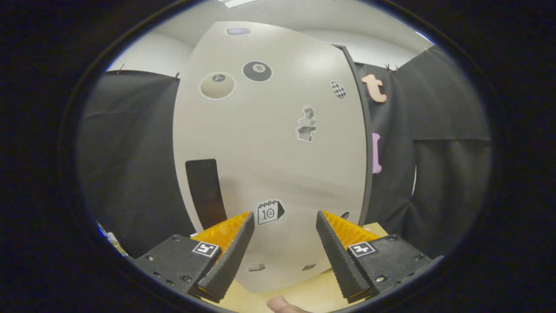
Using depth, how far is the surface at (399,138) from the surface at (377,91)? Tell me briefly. About 41.2 cm, straight-line.
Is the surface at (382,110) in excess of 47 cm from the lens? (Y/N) Y
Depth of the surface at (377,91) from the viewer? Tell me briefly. Estimated at 70.8 cm.
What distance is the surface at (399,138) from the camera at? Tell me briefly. 73.6 cm from the camera.
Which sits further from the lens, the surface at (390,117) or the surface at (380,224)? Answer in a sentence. The surface at (380,224) is the farther one.
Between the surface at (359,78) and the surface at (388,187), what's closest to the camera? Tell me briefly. Looks like the surface at (359,78).
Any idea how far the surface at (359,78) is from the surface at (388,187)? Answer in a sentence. I get 90.8 cm.
